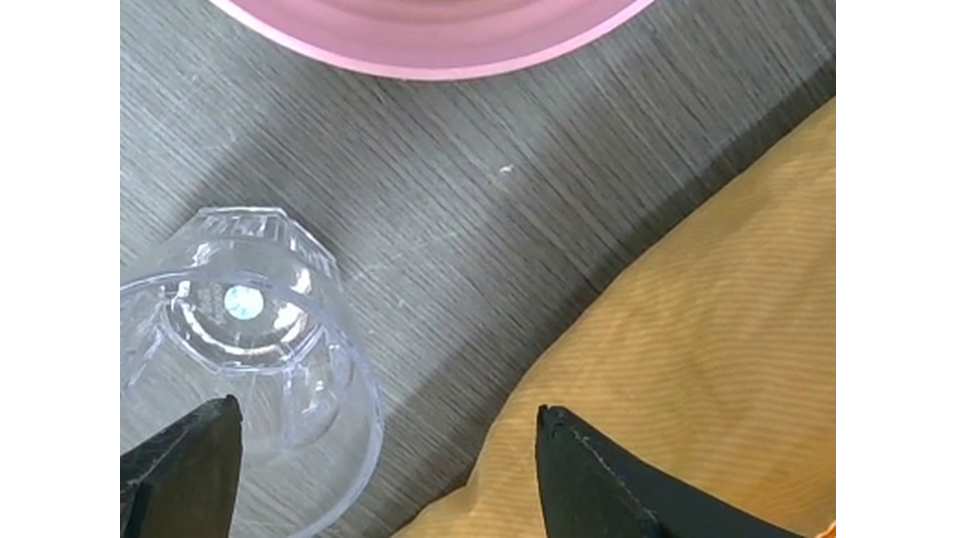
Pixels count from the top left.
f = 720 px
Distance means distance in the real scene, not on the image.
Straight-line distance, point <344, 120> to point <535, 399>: 11.2cm.
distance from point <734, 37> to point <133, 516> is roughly 23.4cm
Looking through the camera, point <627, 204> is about 26.4cm away.
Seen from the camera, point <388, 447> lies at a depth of 28.2cm.
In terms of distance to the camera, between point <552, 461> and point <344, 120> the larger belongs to point <344, 120>.
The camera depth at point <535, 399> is 24.4cm.
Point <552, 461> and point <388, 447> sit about 16.1cm from each other.
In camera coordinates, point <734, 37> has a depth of 25.0cm.
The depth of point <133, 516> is 8.2cm.
